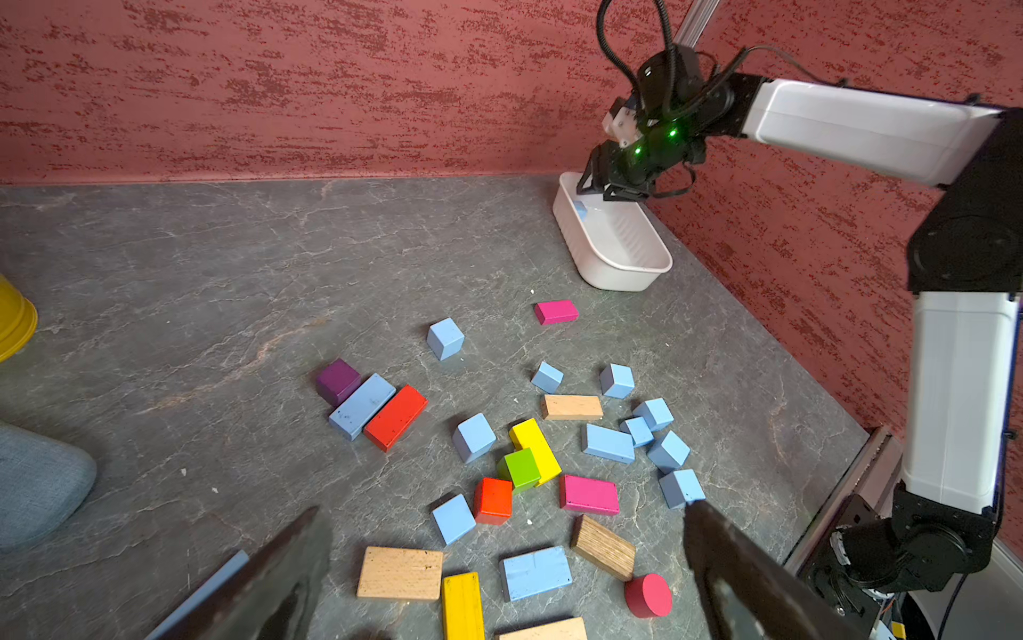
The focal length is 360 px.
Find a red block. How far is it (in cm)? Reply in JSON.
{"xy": [406, 405], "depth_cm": 36.8}
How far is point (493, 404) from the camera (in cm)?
41.6
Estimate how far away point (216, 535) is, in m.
0.274
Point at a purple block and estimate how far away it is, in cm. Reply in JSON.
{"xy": [339, 381], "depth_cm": 34.6}
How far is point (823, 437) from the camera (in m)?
0.564
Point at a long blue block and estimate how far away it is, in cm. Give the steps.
Location: (605, 443)
Edge pixels: (582, 437), (633, 449)
Apparent size = √((633 − 582)² + (449 − 437)²) = 52 px
Real size ≈ 6.4 cm
Distance from the camera = focal length × real size ÷ apparent size = 360 × 6.4 ÷ 52 = 44.3 cm
